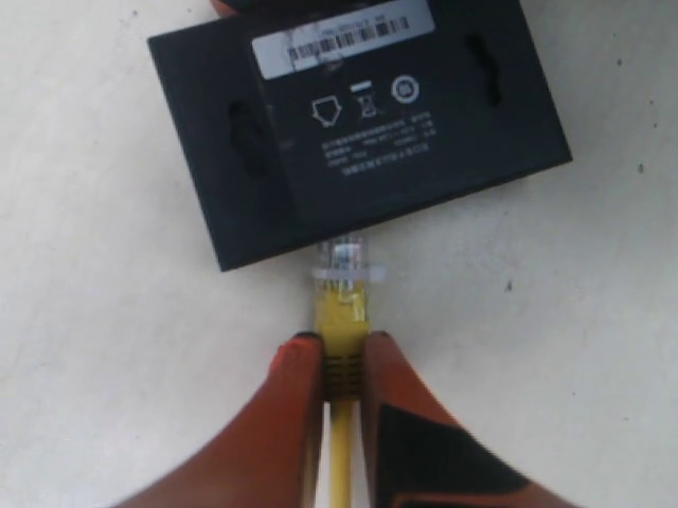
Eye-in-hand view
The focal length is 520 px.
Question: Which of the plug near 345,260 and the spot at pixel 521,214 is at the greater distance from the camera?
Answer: spot at pixel 521,214

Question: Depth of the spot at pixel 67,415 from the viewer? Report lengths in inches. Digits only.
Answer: 4.9

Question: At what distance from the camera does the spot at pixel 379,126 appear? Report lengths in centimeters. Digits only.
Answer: 10.8

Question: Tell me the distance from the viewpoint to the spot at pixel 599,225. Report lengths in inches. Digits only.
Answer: 5.5

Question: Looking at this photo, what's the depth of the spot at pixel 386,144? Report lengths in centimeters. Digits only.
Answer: 10.8

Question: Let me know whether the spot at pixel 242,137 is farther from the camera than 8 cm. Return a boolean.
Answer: True

